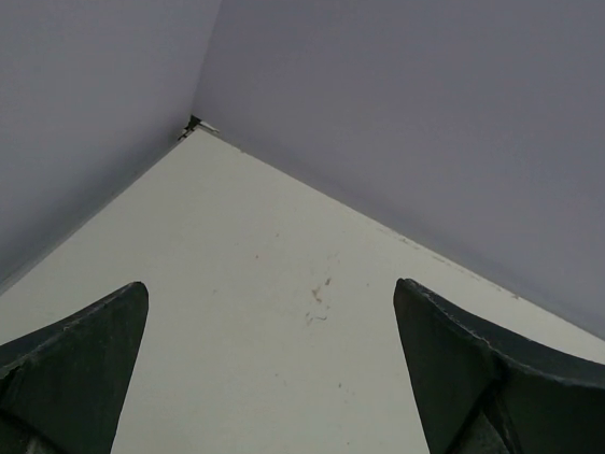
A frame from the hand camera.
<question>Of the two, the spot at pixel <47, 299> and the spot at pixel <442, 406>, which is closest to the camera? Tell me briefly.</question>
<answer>The spot at pixel <442, 406>, it seems.</answer>
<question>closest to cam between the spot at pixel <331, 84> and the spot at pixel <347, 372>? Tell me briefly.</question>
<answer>Closer: the spot at pixel <347, 372></answer>
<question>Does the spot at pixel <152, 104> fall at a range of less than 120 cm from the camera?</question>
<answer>Yes.</answer>
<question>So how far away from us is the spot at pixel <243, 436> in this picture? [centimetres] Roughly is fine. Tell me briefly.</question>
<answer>40 cm or so.</answer>
